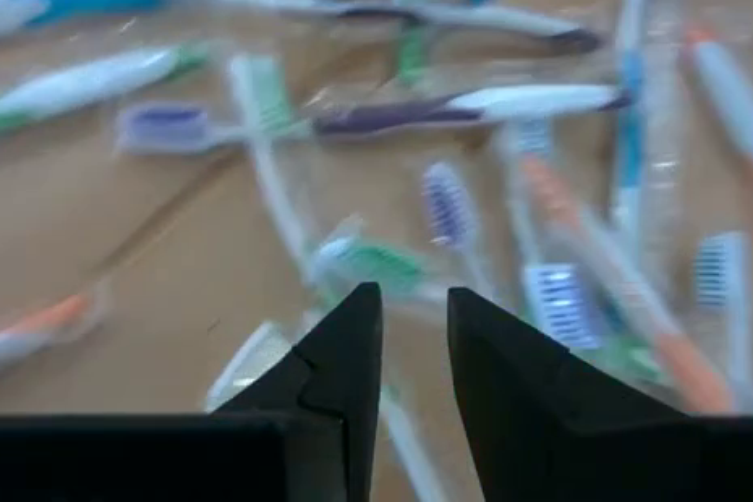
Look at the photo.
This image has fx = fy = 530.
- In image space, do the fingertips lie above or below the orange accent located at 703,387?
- The fingertips appear above the orange accent located at 703,387 in the frame.
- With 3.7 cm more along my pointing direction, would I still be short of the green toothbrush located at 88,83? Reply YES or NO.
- YES
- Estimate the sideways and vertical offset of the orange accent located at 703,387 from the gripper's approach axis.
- Aligning the claw with the orange accent located at 703,387 in gripper coordinates takes 4.3 in right and 2.6 in down.
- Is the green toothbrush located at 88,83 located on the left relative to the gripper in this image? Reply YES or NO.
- YES
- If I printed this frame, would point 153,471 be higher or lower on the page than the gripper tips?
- Point 153,471 is lower in the frame.
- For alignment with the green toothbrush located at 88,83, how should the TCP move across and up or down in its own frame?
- Move the gripper 4.2 in left and 1.4 in up.
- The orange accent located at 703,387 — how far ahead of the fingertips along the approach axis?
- The orange accent located at 703,387 is 2.2 in ahead.
